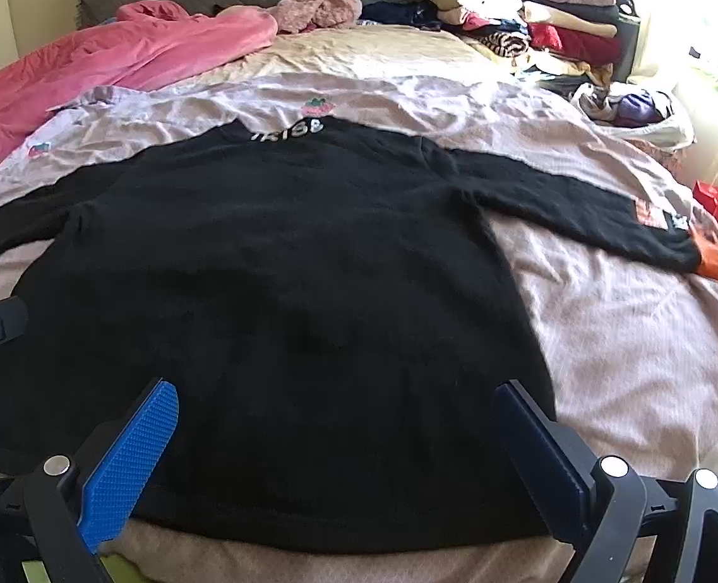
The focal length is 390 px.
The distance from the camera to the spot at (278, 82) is 65.5 centimeters.
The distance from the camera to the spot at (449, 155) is 42.1 centimeters.
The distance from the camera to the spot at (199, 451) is 19.3 centimeters.
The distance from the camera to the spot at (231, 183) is 37.8 centimeters.
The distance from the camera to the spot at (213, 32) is 91.6 centimeters.
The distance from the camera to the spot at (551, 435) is 8.2 centimeters.
